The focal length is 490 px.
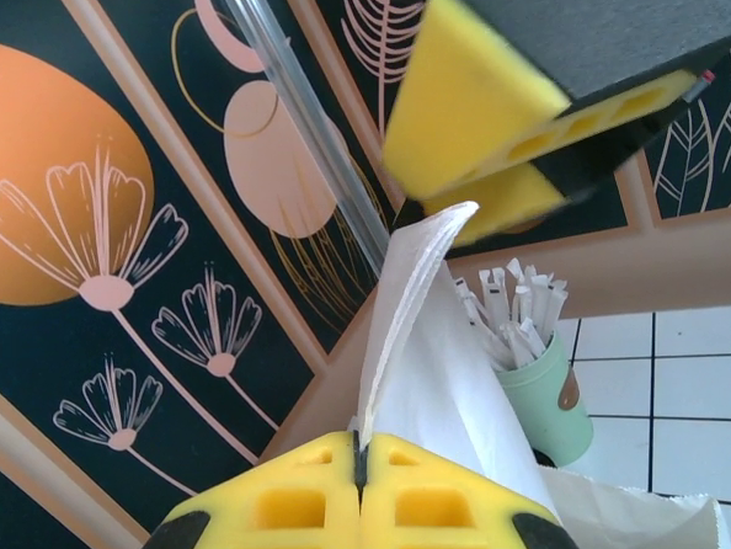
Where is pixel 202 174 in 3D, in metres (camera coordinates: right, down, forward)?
(-0.219, -0.135, 0.650)

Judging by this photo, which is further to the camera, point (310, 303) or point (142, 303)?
point (310, 303)

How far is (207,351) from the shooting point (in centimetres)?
61.4

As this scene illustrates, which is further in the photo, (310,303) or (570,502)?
(310,303)

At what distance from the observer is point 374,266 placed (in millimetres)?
927

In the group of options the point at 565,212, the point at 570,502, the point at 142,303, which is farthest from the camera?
the point at 565,212

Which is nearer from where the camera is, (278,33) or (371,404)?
(371,404)

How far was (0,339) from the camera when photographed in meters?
0.441

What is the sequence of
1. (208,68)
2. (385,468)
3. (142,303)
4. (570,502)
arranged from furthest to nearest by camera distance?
(208,68), (142,303), (570,502), (385,468)

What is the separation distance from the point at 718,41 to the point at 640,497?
227 mm

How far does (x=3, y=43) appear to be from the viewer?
480mm

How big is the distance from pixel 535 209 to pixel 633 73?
104 mm

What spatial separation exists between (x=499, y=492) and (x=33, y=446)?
0.522m

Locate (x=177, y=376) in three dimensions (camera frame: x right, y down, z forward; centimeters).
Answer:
(-22.6, 12.2, 57.6)

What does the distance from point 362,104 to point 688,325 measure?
0.568 m

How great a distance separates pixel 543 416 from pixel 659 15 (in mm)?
515

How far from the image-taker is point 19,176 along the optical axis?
1.552 feet

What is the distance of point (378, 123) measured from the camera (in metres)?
0.788

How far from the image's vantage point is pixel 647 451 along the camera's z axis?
1.753 feet

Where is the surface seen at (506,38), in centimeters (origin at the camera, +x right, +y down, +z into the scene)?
(2.5, -4.1, 8.6)

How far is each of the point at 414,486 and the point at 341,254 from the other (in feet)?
2.595

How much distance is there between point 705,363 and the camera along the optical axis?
0.593 metres

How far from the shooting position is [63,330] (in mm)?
485
